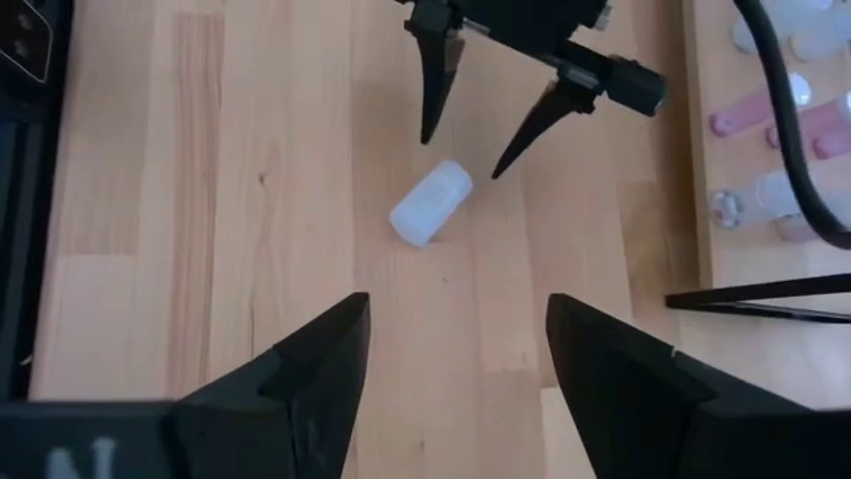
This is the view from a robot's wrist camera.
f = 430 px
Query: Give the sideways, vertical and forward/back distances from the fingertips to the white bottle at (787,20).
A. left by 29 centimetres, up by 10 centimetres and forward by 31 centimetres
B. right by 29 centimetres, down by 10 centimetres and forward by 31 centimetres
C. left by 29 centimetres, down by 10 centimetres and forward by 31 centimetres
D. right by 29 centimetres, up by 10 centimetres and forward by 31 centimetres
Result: D
